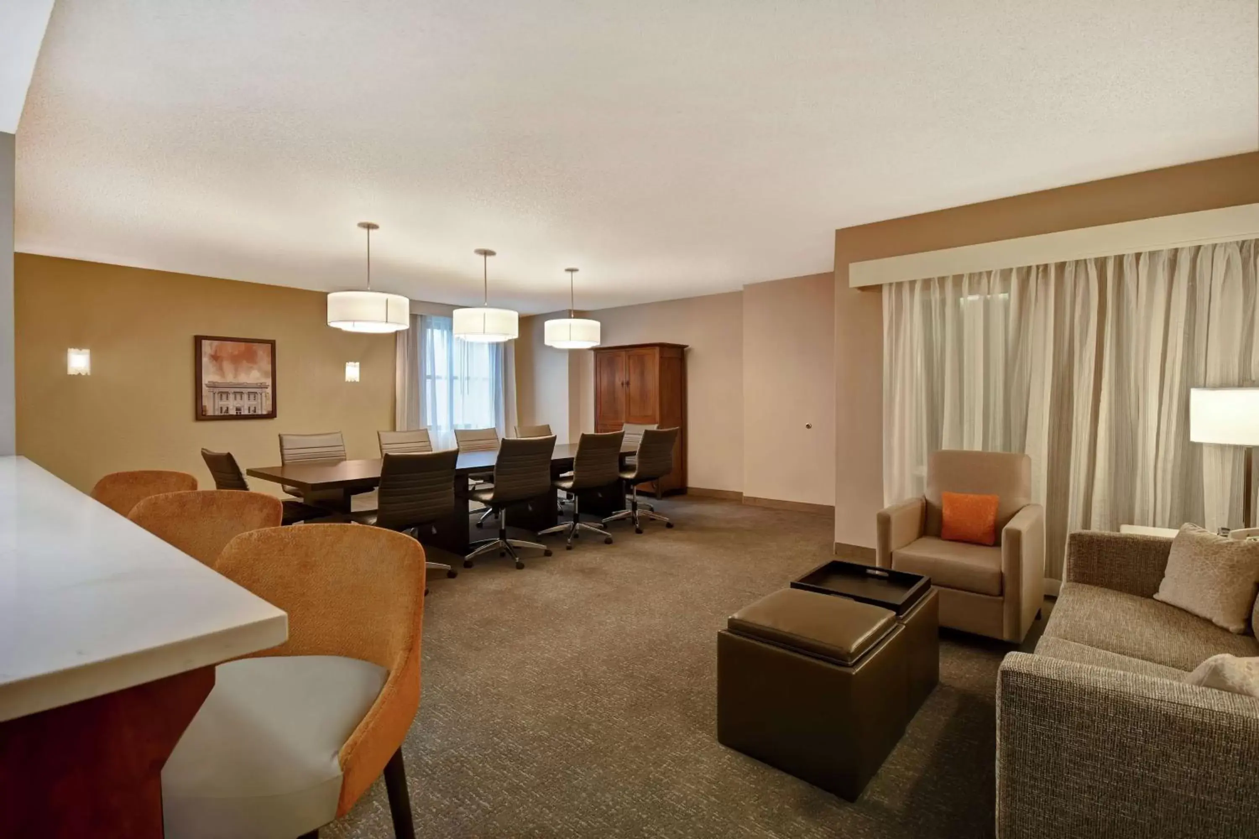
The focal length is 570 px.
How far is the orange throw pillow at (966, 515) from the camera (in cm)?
311.9
